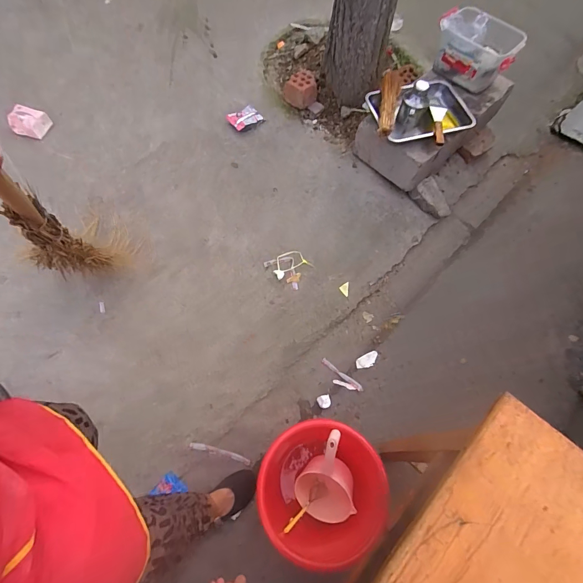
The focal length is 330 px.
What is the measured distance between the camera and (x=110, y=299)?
42.86 inches

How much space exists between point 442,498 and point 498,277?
1.22 meters

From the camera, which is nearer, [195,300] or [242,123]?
[195,300]

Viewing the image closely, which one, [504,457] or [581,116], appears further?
[581,116]

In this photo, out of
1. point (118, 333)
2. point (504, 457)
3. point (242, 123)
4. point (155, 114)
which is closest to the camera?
point (504, 457)

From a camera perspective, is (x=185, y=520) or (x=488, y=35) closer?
(x=185, y=520)

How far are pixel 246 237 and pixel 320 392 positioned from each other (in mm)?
626

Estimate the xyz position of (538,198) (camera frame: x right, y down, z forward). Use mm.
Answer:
(1080, -405, 1441)

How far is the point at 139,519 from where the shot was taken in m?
0.55

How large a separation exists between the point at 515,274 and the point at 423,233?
0.42 meters

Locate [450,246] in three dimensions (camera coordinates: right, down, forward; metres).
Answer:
(0.648, -0.184, 1.343)

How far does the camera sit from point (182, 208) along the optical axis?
1.30m

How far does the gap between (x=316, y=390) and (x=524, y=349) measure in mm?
763

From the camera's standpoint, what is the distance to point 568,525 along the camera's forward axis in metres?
0.40

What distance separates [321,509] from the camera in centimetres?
92.3

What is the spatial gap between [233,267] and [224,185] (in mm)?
352

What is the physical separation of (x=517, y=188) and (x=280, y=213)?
107.7cm

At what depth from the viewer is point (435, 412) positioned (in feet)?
3.49

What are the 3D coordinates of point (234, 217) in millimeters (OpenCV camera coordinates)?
(-223, -287, 1283)

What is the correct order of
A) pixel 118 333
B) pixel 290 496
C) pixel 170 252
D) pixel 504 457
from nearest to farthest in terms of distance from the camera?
pixel 504 457 → pixel 290 496 → pixel 118 333 → pixel 170 252

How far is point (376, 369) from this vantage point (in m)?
1.14

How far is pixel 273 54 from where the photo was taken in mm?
1505

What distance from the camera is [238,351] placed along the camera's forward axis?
1.12 m
